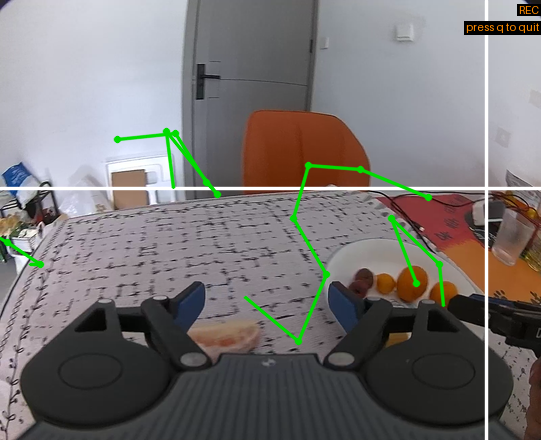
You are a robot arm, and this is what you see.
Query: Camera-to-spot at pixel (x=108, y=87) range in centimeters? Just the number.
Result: 114.0
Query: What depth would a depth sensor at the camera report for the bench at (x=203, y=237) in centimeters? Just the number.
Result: 35.8
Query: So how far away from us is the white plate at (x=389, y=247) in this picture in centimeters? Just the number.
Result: 31.0
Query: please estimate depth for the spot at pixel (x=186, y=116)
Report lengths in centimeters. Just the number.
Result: 140.3
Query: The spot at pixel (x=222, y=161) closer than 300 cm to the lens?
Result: yes
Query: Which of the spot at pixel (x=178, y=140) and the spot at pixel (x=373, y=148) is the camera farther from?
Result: spot at pixel (x=178, y=140)
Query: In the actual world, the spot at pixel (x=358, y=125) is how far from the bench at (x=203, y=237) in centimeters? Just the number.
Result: 117.7
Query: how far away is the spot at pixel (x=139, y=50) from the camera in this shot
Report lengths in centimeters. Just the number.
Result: 109.3
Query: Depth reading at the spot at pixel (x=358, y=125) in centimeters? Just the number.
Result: 121.9
